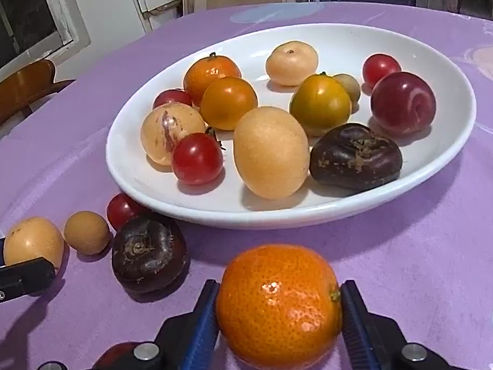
Toward the dark brown fruit at pixel (148, 253): does the white oval plate at pixel (342, 46) go closer to the camera or farther from the camera?
Answer:
closer
Horizontally in the photo, is the path from the large yellow fruit at pixel (271, 143) to the cherry tomato at pixel (196, 158) to the right or to the left?
Answer:
left
camera frame: the location of the dark brown fruit at pixel (148, 253) relative to the large yellow fruit at pixel (271, 143), as left/right, up/down, forward/back distances? I need it in centimeters. A rough figure will do. Count right and up and forward as positive.
Answer:
[-6, -5, 0]
Is the cherry tomato at pixel (196, 158) too broad to fit between fingers with a 5 centimeters opening? (yes/no)
Answer:
no
is the cherry tomato at pixel (196, 158) farther from the camera than the white oval plate at pixel (342, 46) or closer? one word please
Answer:
closer
From the camera's view, does the dark brown fruit at pixel (148, 253) sit to the right or to the left of the white oval plate at pixel (342, 46)?
Answer:
left
